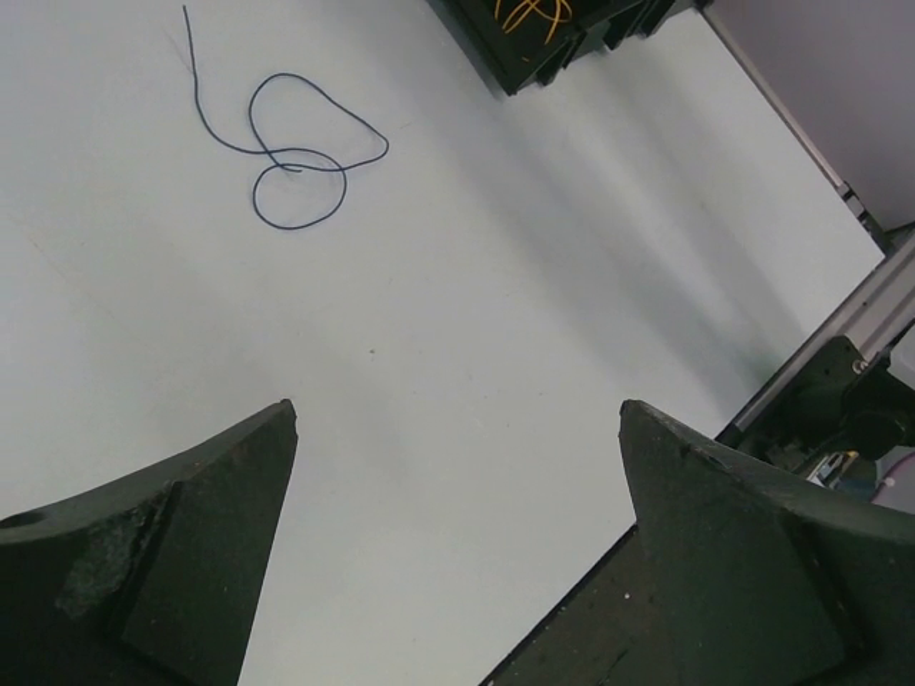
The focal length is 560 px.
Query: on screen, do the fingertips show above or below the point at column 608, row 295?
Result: below
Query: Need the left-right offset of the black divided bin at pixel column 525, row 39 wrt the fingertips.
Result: right by 5.8 centimetres
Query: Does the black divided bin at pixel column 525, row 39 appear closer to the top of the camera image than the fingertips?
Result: yes
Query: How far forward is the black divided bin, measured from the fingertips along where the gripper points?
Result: 43.0 centimetres
